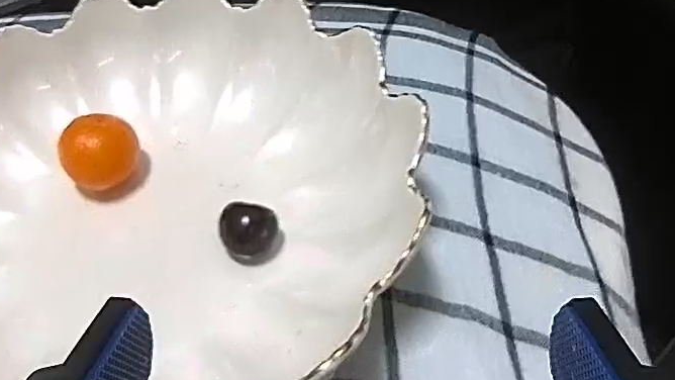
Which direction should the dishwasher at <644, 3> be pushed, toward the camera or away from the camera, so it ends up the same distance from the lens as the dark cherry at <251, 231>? Toward the camera
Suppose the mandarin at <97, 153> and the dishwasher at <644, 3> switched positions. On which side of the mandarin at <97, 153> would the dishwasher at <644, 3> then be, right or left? Left
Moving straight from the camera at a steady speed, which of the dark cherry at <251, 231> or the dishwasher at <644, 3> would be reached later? The dishwasher
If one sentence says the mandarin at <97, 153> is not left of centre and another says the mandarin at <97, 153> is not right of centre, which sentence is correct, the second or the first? The second
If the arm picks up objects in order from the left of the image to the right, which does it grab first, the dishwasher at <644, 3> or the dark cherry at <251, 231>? The dark cherry
